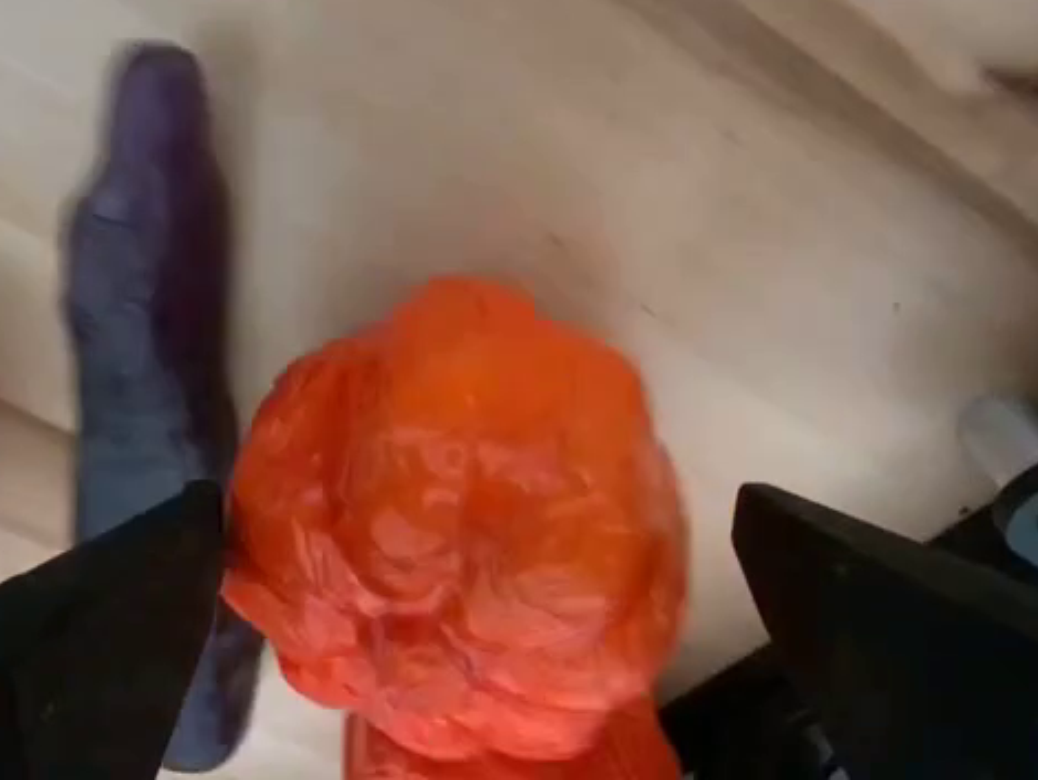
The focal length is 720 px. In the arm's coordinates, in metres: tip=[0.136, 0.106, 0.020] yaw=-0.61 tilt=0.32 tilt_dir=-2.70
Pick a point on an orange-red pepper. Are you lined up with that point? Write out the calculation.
Orange-red pepper: at (462, 515)
Where the gripper would land: (493, 512)
Error right in the picture ≈ -0.003 m
Error up in the picture ≈ 0.013 m
Picture right, in the arm's axes = (cos(yaw), sin(yaw)) = (cos(-0.61), sin(-0.61)) = (0.820, -0.573)
Picture up, in the arm's axes = (-sin(yaw), cos(yaw)) = (0.573, 0.820)
Move = error right × picture right + error up × picture up = -0.003 × (0.820, -0.573) + 0.013 × (0.573, 0.820) = (0.005, 0.012) m
Target = tip + move = (0.136, 0.106) + (0.005, 0.012) = (0.141, 0.118) m
Distance to move = √(0.005² + 0.012²) = 0.013 m
Lined up (within 0.02 m)? 0.013 < 0.02, so yes
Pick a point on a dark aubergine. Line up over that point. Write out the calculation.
Dark aubergine: at (153, 341)
Where the gripper would land: (493, 512)
Error right in the picture ≈ -0.057 m
Error up in the picture ≈ 0.016 m
Picture right, in the arm's axes = (cos(yaw), sin(yaw)) = (cos(-0.61), sin(-0.61)) = (0.820, -0.573)
Picture up, in the arm's axes = (-sin(yaw), cos(yaw)) = (0.573, 0.820)
Move = error right × picture right + error up × picture up = -0.057 × (0.820, -0.573) + 0.016 × (0.573, 0.820) = (-0.038, 0.046) m
Target = tip + move = (0.136, 0.106) + (-0.038, 0.046) = (0.098, 0.152) m
Distance to move = √((-0.038)² + 0.046²) = 0.060 m
Already lined up (within 0.02 m)? 0.060 ≥ 0.02, so no
